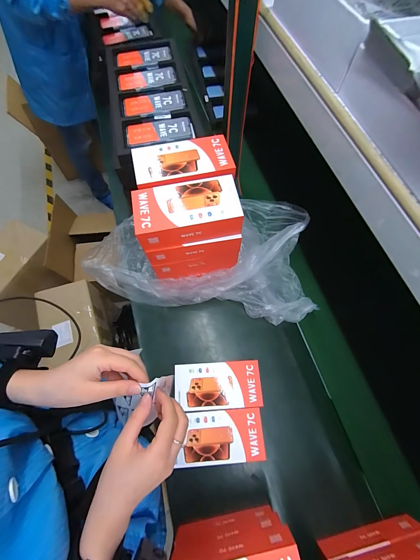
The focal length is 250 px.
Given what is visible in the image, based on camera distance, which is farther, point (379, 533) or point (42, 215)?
point (42, 215)

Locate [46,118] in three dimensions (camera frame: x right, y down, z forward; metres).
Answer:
(-0.762, -0.753, 1.169)

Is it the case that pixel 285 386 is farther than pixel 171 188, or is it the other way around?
pixel 285 386

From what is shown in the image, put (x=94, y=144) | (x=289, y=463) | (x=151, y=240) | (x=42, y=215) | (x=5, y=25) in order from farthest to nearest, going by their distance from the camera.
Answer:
(x=42, y=215) > (x=94, y=144) > (x=5, y=25) > (x=289, y=463) > (x=151, y=240)

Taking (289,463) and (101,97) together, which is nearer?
(289,463)

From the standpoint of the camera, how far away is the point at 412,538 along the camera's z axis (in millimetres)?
423

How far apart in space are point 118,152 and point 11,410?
554mm

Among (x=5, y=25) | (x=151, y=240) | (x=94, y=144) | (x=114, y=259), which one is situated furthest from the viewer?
(x=94, y=144)

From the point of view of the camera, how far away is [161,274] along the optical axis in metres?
0.55

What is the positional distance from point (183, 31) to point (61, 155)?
98.3cm

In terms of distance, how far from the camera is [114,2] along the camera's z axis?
2.480 ft

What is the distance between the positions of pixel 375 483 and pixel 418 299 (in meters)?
0.47

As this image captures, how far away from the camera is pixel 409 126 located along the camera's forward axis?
0.841 ft

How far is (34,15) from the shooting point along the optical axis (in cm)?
72.0

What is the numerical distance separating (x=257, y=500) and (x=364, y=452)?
0.26 meters

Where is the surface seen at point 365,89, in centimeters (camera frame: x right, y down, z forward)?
(18.4, -22.5, 29.7)

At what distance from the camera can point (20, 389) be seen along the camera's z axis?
0.934 feet

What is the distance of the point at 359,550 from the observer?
429mm

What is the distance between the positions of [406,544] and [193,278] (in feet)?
1.96

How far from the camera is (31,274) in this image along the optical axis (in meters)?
0.97

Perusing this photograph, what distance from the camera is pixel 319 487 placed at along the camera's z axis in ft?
1.71

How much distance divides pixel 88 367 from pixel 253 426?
0.36 meters

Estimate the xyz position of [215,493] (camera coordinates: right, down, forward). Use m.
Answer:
(0.012, 0.449, 0.528)
